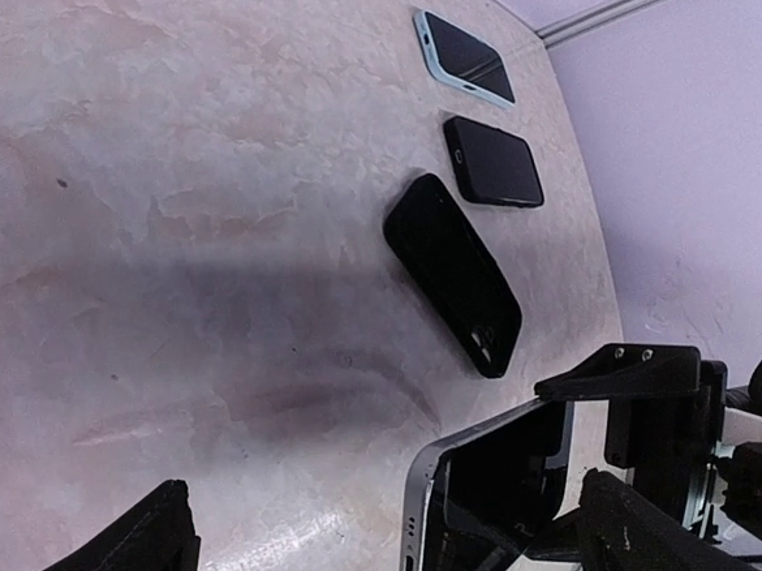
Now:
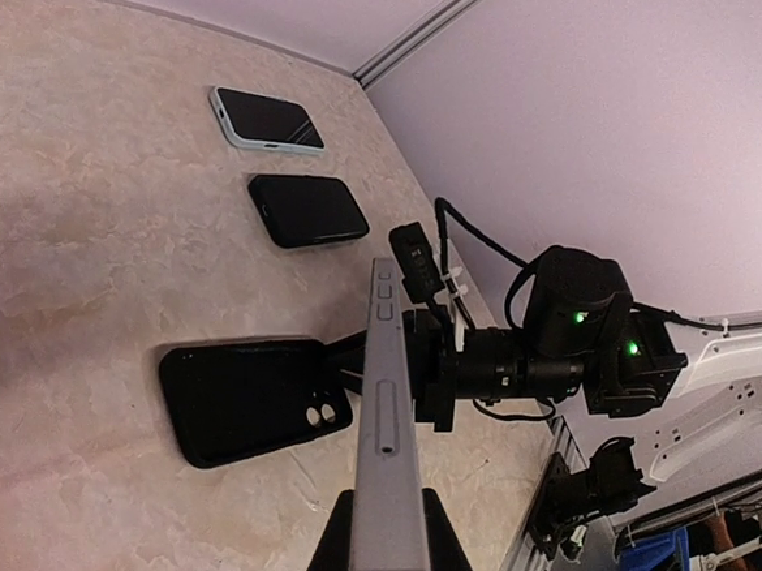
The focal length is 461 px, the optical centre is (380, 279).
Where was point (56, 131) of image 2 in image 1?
[253, 11]
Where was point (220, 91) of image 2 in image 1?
[427, 15]
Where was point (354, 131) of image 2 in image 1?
[537, 92]
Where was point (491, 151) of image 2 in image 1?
[660, 152]
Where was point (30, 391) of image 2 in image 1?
[178, 314]
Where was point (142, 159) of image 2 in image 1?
[343, 67]
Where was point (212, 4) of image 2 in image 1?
out of view
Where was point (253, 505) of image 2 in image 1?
[388, 479]
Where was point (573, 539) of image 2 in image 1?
hidden
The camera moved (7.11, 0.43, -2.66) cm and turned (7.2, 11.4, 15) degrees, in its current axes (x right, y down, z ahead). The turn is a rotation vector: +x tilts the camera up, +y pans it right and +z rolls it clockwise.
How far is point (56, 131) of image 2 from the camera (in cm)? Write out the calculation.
Same point in image 1: (253, 11)
Lens distortion: too large to triangulate
Depth ≈ 26.1 cm
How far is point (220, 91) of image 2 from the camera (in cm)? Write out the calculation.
Same point in image 1: (427, 15)
Lens distortion: too large to triangulate
Depth ≈ 42.0 cm
